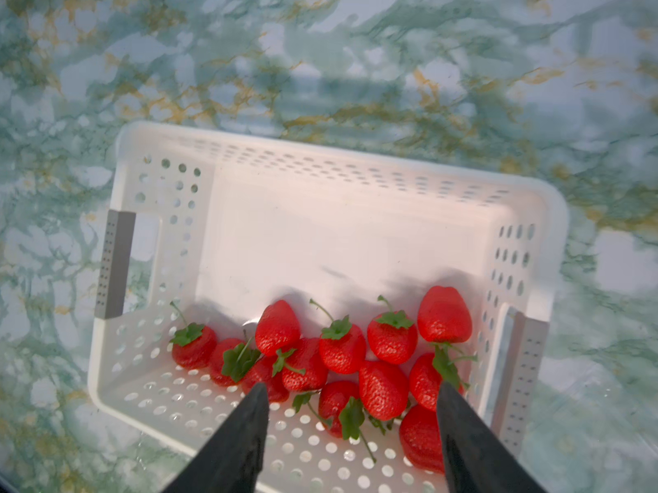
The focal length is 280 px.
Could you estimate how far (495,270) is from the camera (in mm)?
199

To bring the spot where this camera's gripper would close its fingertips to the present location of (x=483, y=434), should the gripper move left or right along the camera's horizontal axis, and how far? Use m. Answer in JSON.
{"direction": "right", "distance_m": 0.033}

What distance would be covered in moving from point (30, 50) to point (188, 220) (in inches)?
12.51

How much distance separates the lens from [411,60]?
231mm

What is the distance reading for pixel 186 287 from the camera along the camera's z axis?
0.287 m

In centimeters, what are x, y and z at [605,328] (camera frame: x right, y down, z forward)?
(20.4, 5.6, 19.5)

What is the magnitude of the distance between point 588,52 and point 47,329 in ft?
1.996

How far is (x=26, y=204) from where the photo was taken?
36.1 centimetres

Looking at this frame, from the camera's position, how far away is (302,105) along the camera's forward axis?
258 millimetres

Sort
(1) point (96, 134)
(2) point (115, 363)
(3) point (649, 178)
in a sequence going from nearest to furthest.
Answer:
(3) point (649, 178) → (2) point (115, 363) → (1) point (96, 134)

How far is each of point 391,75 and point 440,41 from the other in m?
0.046

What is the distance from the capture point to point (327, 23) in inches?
9.86

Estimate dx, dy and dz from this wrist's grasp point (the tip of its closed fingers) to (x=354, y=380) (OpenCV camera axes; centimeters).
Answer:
(1.8, 6.0, 14.5)

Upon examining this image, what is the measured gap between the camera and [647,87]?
7.35 inches

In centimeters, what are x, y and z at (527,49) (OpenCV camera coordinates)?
(15.6, -14.5, 20.7)

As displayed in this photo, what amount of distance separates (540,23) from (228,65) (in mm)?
275

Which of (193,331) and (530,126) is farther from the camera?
(193,331)

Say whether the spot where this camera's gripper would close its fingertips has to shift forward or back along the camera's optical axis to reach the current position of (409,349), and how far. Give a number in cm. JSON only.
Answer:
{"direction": "forward", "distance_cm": 11.4}

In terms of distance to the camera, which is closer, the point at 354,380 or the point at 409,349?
the point at 409,349

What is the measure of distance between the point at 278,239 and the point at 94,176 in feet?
0.794

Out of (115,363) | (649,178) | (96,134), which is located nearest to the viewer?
(649,178)

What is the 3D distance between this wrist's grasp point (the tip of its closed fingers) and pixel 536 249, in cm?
12.3

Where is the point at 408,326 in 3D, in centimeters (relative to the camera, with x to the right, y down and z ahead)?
(6.1, 5.7, 20.8)

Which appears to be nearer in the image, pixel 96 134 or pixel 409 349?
pixel 409 349

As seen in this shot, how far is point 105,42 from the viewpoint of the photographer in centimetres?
32.0

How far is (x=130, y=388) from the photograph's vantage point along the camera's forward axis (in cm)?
24.3

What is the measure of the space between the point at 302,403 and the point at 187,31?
359 millimetres
